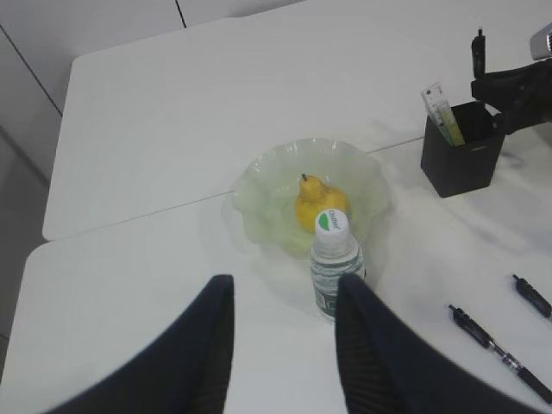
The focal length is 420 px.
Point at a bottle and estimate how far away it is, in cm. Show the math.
Location: (336, 254)
Edges: (310, 267), (362, 258)
Span in pixels = √((362 − 310)² + (267 − 258)²) = 53 px
Actual span ≈ 5.4 cm
Depth = focal length × actual span / span in pixels = 420 × 5.4 / 53 = 42.8 cm
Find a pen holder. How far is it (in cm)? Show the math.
Location: (462, 168)
Edges: (421, 159), (503, 137)
Span in pixels = √((503 − 421)² + (159 − 137)²) = 85 px
Actual span ≈ 11.9 cm
Depth = focal length × actual span / span in pixels = 420 × 11.9 / 85 = 58.8 cm
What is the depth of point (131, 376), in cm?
7.1
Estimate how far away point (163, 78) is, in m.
0.95
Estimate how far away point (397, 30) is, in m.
0.93
